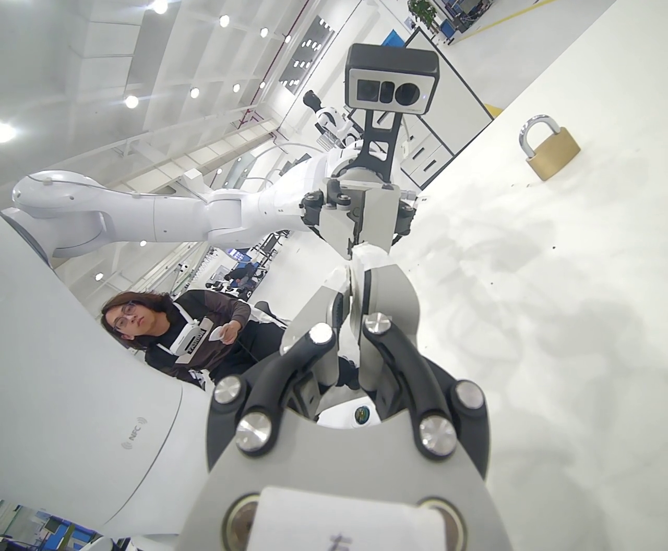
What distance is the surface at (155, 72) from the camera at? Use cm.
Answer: The depth is 335.6 centimetres.
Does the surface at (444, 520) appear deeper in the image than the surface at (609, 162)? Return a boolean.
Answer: False
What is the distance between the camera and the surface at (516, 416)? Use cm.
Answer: I'd say 16.5 centimetres.
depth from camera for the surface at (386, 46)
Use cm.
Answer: The depth is 17.7 centimetres.
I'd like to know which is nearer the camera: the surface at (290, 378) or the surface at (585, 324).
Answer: Should be the surface at (290, 378).
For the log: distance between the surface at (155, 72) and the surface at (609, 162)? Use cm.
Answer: It comes to 499.1 centimetres.
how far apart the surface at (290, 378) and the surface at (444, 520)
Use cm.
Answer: Looks like 4.7 centimetres.
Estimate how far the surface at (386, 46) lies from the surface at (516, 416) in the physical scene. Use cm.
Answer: About 27.9 centimetres, straight-line.
